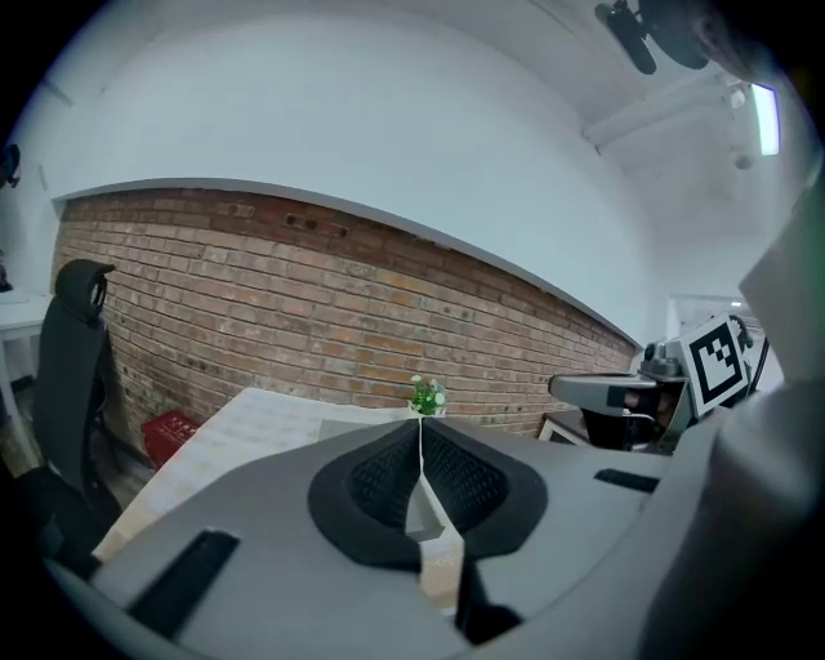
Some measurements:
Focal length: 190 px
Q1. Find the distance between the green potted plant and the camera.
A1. The z-distance from the camera to the green potted plant is 633 mm.

